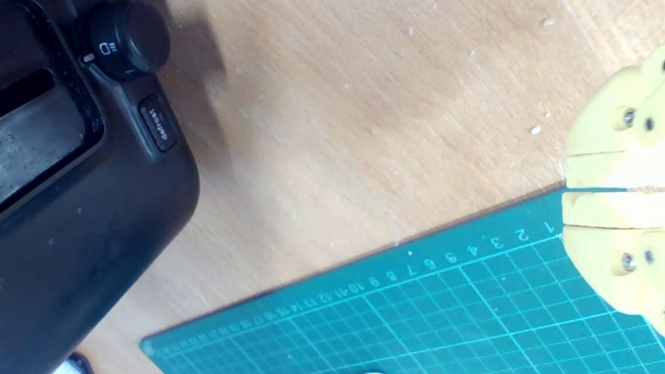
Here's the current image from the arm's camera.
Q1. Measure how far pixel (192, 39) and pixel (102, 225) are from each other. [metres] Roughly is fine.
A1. 0.12 m

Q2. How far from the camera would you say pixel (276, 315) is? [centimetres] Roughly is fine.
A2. 38 cm

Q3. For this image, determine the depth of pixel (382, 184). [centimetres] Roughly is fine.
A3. 29 cm

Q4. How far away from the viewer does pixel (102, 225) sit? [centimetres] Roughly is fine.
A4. 22 cm

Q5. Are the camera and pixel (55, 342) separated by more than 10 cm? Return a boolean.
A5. true

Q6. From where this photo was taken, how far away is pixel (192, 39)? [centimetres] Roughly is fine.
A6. 28 cm

